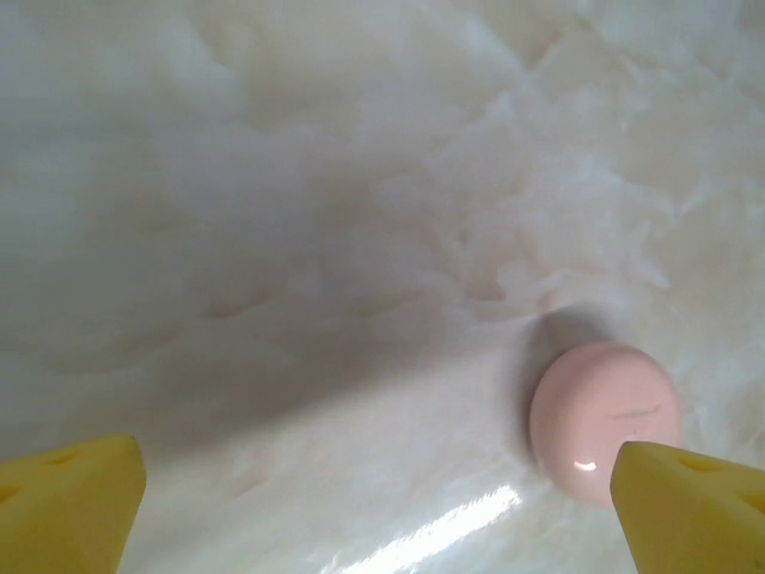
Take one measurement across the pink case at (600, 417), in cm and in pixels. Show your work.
True span ~ 4.7 cm
Edges: (545, 469), (657, 365)
Span in the image = sqrt((657 - 545)**2 + (469 - 365)**2) = 153 px
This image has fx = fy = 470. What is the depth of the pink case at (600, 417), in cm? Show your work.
Distance from the camera = focal length * true span / span in the image = 470 * 4.7 / 153 = 14.4 cm
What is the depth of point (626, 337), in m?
0.162
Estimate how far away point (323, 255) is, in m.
0.127
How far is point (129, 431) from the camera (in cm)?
11.0
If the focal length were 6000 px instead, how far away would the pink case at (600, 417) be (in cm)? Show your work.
Distance from the camera = focal length * true span / span in the image = 6000 * 4.7 / 153 = 184.3 cm
